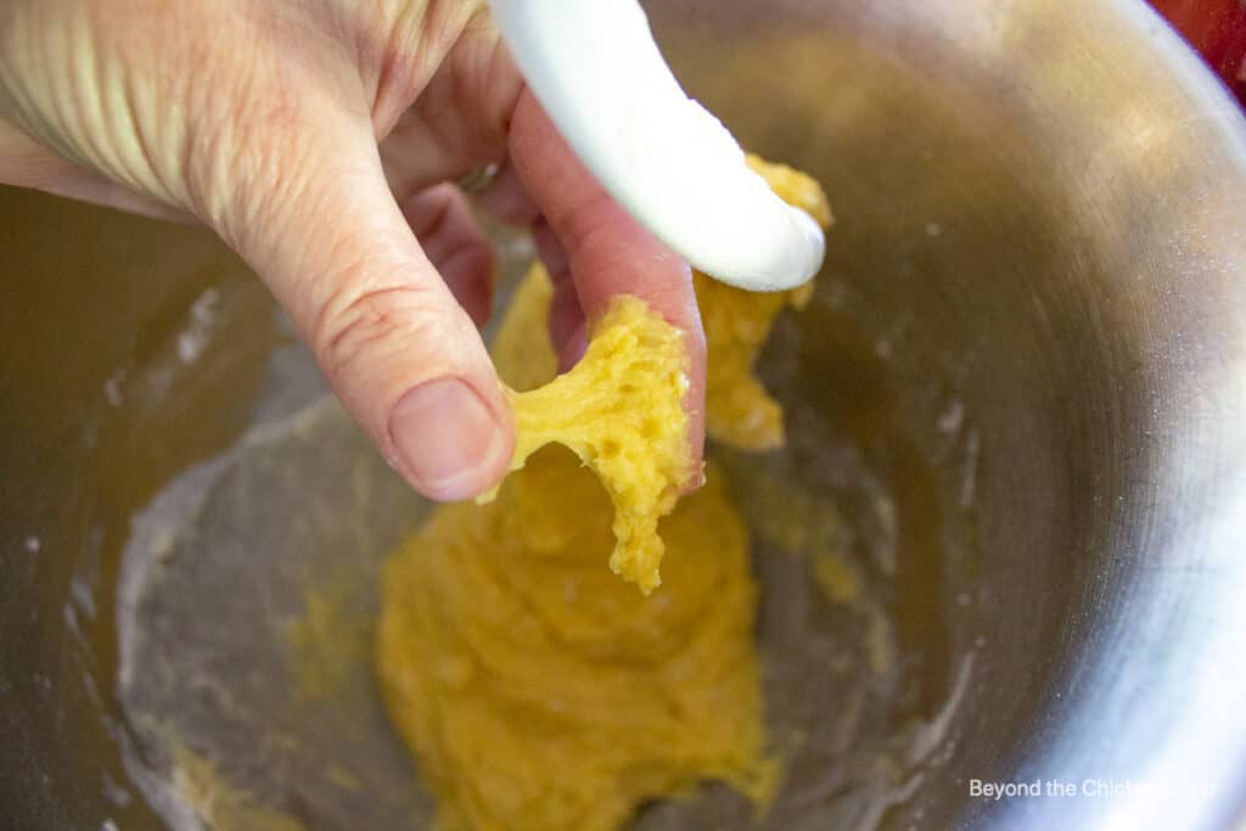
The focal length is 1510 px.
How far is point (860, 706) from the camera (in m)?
0.304
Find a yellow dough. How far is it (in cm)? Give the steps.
Pixel: (621, 425)
Endpoints: (611, 303), (643, 591)
Size in the image = sqrt((643 - 611)**2 + (591 - 303)**2) = 290 px
True size ~ 4.6 cm
Distance = focal length * true size / size in the image = 1510 * 4.6 / 290 = 24.0 cm
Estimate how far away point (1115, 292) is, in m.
0.249
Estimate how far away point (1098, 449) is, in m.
0.248
